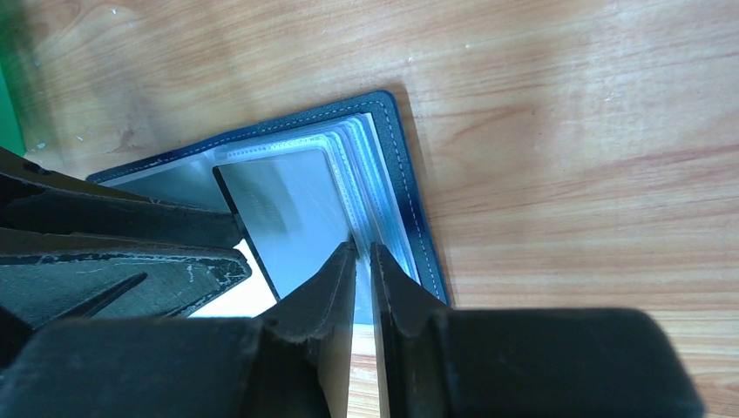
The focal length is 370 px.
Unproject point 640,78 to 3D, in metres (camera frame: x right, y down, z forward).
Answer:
(0.078, -0.037, 0.106)

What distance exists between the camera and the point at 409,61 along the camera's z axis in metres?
0.126

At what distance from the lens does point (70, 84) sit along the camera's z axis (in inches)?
7.44

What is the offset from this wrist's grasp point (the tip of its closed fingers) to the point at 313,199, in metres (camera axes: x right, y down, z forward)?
(-0.015, -0.021, 0.002)

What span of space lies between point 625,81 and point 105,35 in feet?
0.675

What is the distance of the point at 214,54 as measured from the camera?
0.497 feet

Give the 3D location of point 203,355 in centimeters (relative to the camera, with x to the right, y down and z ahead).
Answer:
(-1.4, 1.3, 3.2)

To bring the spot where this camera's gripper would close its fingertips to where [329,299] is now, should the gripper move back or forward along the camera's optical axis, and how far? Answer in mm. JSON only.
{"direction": "back", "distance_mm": 61}

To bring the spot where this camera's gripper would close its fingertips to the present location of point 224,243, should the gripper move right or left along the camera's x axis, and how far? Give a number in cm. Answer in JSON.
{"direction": "left", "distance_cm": 5.7}

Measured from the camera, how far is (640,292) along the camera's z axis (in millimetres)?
133

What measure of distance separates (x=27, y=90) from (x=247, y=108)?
14.5 cm

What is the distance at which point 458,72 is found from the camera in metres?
0.122

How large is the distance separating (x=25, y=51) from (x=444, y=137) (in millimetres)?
217

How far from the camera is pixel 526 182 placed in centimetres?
13.0

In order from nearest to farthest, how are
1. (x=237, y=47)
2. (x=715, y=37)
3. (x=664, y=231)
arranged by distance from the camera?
(x=715, y=37)
(x=664, y=231)
(x=237, y=47)

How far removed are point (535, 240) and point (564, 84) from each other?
0.056 m

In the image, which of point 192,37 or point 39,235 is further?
point 192,37

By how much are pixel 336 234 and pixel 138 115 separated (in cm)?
11.8

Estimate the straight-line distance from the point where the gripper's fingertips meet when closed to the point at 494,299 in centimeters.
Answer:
6.3

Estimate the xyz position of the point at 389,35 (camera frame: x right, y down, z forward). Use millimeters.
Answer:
(8, -58, 125)

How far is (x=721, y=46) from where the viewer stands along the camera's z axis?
9.7 centimetres

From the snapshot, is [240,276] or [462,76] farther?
[240,276]

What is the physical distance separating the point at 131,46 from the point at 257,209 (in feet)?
0.303

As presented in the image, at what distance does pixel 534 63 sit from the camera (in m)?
0.113

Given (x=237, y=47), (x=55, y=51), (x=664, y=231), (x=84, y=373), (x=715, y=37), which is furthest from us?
(x=55, y=51)

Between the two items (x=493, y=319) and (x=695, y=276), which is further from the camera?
(x=695, y=276)

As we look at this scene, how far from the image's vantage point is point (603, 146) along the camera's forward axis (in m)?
0.117
